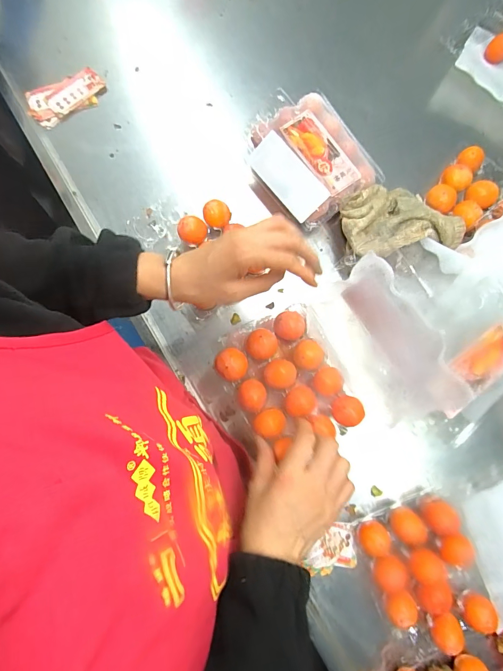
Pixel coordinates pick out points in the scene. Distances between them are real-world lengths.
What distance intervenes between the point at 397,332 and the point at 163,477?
1.009ft

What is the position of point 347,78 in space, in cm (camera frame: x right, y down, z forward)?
(17.3, -46.4, 64.1)

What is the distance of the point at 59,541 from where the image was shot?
0.146m

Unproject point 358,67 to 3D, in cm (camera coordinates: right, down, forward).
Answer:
(19.4, -48.7, 64.4)

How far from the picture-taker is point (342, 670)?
0.464 meters

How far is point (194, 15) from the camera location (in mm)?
644

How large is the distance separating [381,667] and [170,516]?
1.634ft

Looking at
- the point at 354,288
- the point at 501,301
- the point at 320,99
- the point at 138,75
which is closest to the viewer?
the point at 354,288

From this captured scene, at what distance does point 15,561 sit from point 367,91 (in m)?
0.786

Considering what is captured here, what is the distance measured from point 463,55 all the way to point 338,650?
0.954m

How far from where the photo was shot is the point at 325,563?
45.7 centimetres

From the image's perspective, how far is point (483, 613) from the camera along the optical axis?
45.5 centimetres

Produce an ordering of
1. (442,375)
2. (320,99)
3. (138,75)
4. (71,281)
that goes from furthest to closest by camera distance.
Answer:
(138,75) > (320,99) > (442,375) > (71,281)

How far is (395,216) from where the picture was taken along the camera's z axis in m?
0.498

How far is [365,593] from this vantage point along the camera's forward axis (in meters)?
0.474

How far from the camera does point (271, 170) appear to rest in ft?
1.833

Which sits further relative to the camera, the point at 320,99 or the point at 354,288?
the point at 320,99

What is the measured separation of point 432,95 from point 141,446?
0.788 meters

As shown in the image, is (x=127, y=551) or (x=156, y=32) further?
(x=156, y=32)

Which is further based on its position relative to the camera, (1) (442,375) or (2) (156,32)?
(2) (156,32)

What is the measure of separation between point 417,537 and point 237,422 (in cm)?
27.6

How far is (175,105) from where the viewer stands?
61.0cm

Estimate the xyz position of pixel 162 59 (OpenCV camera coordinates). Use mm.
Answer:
(-155, -482, 621)
